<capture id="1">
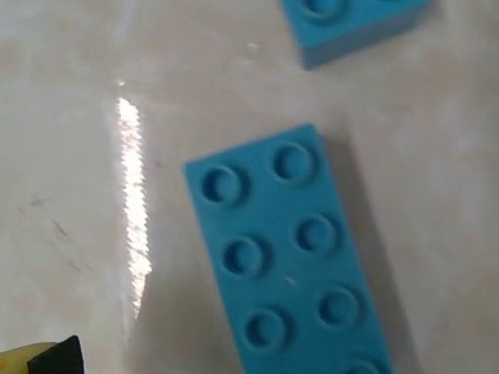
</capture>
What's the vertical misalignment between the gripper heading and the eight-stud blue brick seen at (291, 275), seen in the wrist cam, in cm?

0.5 cm up

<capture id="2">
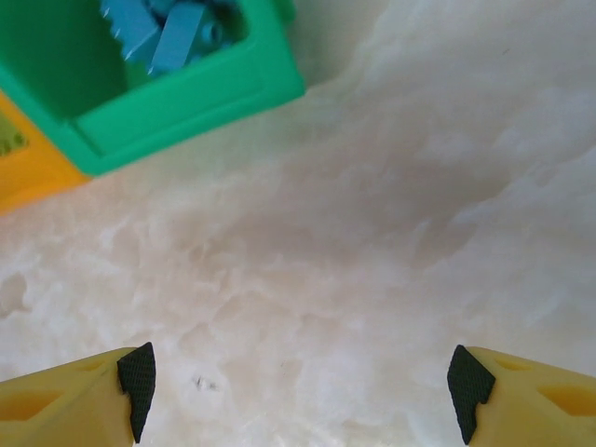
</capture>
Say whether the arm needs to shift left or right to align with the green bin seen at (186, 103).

Left

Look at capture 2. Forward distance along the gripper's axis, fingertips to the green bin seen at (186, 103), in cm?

9.8 cm

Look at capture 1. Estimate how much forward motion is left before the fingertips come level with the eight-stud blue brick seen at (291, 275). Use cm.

2.2 cm

